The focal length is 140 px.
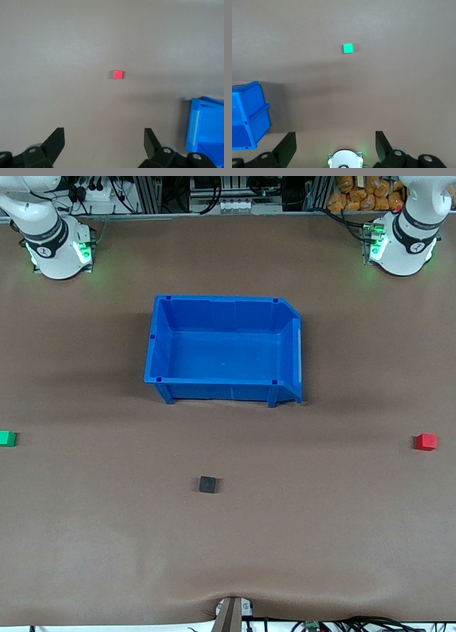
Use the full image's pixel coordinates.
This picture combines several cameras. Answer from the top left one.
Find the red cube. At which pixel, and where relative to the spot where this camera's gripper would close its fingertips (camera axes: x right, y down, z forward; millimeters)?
[118, 74], offset (33, -108, 409)

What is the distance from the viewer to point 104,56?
0.596 m

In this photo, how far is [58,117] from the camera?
642 millimetres

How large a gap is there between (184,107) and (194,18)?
38.7cm

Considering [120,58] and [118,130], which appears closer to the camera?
[120,58]

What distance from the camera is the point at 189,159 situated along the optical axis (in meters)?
0.096

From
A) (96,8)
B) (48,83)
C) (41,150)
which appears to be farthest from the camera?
(48,83)

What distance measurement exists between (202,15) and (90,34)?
474mm

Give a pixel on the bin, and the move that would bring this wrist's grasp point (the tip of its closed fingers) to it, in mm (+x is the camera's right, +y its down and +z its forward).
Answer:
(206, 129), offset (446, 144, 463)

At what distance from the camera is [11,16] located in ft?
1.901

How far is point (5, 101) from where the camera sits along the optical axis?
2.088 ft

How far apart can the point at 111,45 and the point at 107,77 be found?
0.143 m

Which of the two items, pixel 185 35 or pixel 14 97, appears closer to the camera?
pixel 185 35

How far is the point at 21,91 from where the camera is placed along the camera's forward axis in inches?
24.72

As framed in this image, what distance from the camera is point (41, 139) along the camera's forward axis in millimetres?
661

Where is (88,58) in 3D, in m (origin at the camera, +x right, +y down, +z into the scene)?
(-0.109, -0.120, 0.599)

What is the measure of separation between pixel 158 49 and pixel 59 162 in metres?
0.728

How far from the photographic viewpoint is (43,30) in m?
0.586

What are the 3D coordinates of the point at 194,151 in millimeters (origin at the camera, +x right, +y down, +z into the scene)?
(354, 286, 583)
